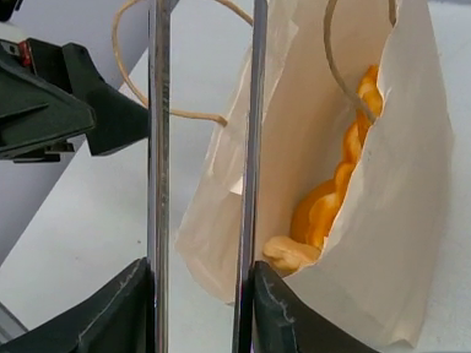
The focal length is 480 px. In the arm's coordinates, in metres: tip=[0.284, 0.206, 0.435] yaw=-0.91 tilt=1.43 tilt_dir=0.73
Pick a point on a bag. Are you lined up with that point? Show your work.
Bag: at (350, 14)
Going straight down, the gripper lands at: (200, 271)
Error right in the image ~ 0.045 m
Error up in the image ~ 0.298 m
Image right, in the arm's axes = (cos(yaw), sin(yaw)) = (cos(-0.91), sin(-0.91)) = (0.614, -0.790)
Image up, in the arm's axes = (-sin(yaw), cos(yaw)) = (0.790, 0.614)
Move = error right * image right + error up * image up = 0.045 * (0.614, -0.790) + 0.298 * (0.790, 0.614) = (0.263, 0.147) m
Goal = tip + move = (0.284, 0.206) + (0.263, 0.147) = (0.547, 0.353) m
Distance to move = sqrt(0.263**2 + 0.147**2) = 0.301 m
Lined up (within 0.02 m)? 0.301 >= 0.02, so no
